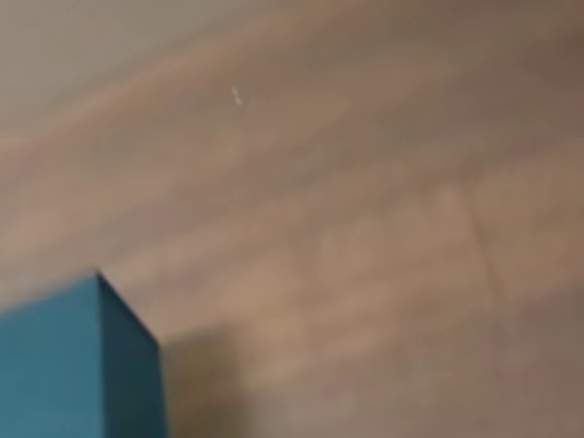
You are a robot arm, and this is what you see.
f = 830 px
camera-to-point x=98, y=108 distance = 74.4 cm
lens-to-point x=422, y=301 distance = 48.5 cm
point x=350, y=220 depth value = 54.6 cm
